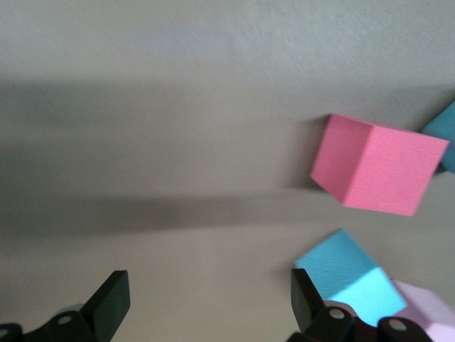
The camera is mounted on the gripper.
Considering only the image's vertical axis, to reach the pink block seen at (375, 167), which way does the blue block seen at (343, 272) need to move? Up
Hey, are your fingertips off to the left of the blue block seen at (343, 272)? Return a boolean. True
is the robot hand on the right or left of the pink block seen at (375, 167) in this shot? Left
